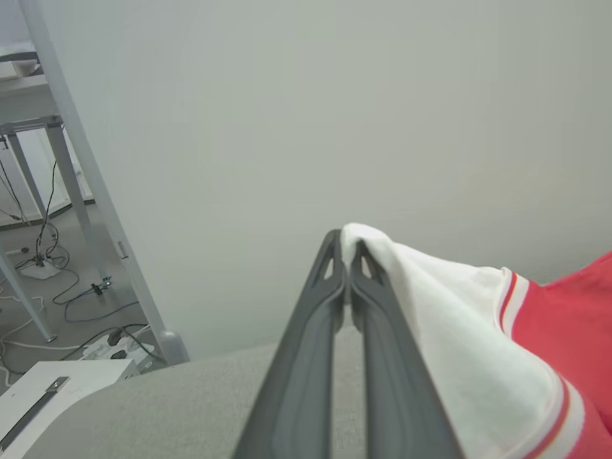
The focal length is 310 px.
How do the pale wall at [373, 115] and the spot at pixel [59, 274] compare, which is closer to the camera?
The pale wall at [373, 115]
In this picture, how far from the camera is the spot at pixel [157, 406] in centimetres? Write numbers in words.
Thirty-seven centimetres
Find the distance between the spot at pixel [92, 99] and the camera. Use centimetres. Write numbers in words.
Forty-nine centimetres
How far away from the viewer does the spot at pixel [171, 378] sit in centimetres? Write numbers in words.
Forty-one centimetres
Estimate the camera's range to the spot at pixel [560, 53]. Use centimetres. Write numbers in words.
Forty-five centimetres
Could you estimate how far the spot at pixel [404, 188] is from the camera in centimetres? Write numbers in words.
Fifty-five centimetres
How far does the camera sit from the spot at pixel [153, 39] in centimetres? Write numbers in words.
Forty-five centimetres
